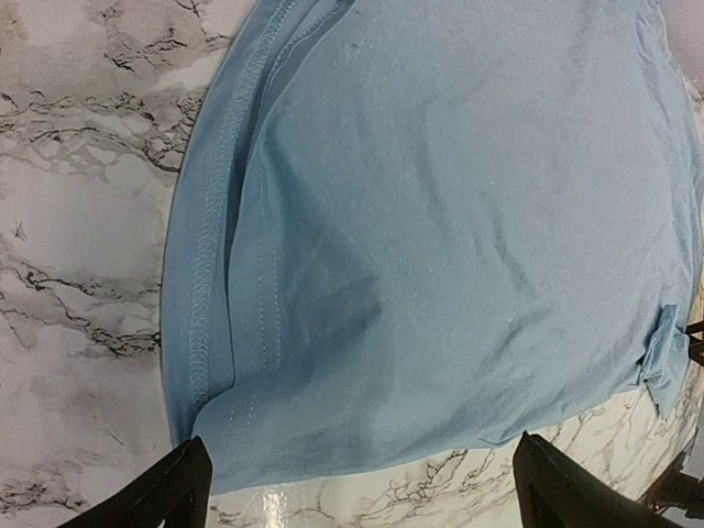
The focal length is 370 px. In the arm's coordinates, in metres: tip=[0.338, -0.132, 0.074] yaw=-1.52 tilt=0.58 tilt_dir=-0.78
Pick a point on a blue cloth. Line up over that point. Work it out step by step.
Blue cloth: pixel (433, 246)
Where the gripper would land: (295, 388)
Offset right in the picture ~ 0.073 m
Offset up in the picture ~ 0.060 m
Picture right, in the arm's axes = (cos(yaw), sin(yaw)) = (cos(-1.52), sin(-1.52)) = (0.051, -0.999)
Picture up, in the arm's axes = (-sin(yaw), cos(yaw)) = (0.999, 0.051)
Move = offset right * picture right + offset up * picture up = 0.073 * (0.051, -0.999) + 0.060 * (0.999, 0.051) = (0.064, -0.070) m
Target = tip + move = (0.338, -0.132) + (0.064, -0.070) = (0.402, -0.202) m
Length of the move = sqrt(0.064**2 + (-0.070)**2) = 0.095 m
Lined up before the move (within 0.02 m)? 0.095 >= 0.02, so no
